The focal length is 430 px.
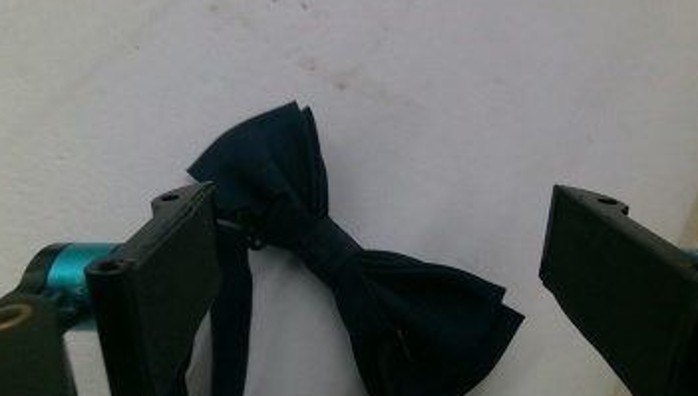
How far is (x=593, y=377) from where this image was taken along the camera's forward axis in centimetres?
14.8

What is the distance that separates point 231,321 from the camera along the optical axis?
138mm

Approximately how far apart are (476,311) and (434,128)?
0.260ft

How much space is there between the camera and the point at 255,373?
0.14 m

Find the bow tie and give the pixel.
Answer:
[354,277]

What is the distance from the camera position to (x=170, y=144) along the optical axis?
0.17 meters

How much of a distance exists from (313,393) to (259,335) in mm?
26

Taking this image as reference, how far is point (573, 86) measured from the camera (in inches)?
7.35

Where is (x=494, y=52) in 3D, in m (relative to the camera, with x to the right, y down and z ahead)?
(0.064, -0.064, 0.190)

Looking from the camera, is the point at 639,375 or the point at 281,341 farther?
the point at 281,341

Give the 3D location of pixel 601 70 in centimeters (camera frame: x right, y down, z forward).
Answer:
(11.1, -5.6, 19.0)

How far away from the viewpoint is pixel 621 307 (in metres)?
0.08

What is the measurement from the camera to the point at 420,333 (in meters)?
0.12

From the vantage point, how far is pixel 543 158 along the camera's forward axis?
0.17m

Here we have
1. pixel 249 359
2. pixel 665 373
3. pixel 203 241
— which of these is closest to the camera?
pixel 665 373

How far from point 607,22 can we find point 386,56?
0.349 feet

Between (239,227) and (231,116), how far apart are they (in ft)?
0.17

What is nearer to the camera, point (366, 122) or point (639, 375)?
point (639, 375)
